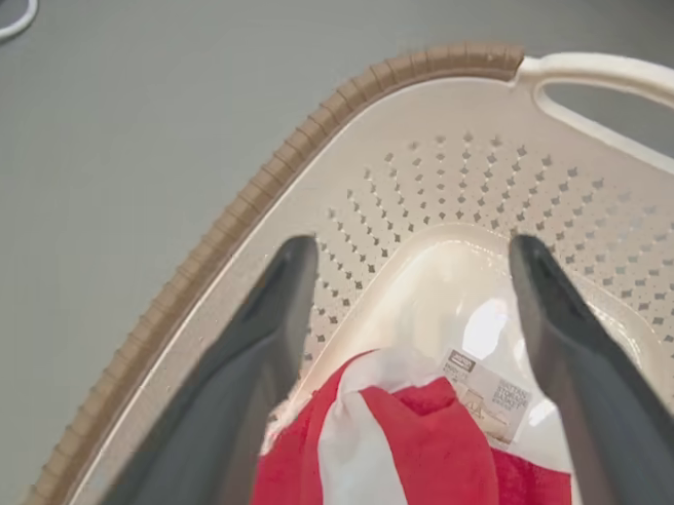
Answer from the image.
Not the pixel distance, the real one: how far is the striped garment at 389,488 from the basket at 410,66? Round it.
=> About 0.17 m.
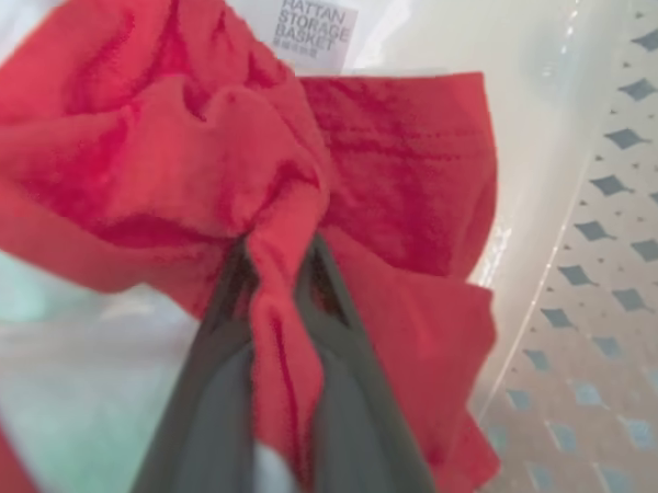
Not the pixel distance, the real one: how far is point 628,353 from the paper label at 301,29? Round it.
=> About 0.11 m.
